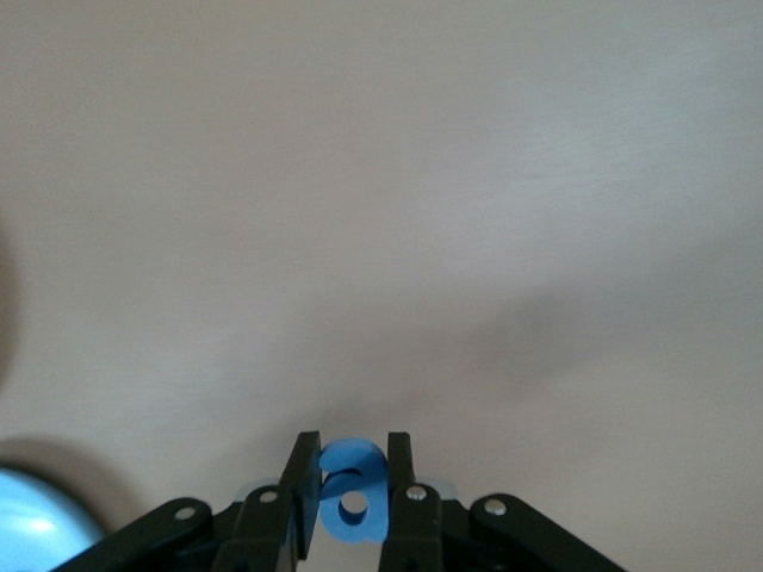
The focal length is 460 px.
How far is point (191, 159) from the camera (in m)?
0.257
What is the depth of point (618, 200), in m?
0.222
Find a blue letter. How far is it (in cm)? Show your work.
Location: (354, 485)
Opposite edges: (353, 439), (353, 542)
Size in pixels = 542 - 439 = 103 px
Physical size ≈ 3.3 cm
Distance from the camera = focal length × physical size / size in pixels = 460 × 3.3 / 103 = 14.7 cm
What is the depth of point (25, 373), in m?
0.282
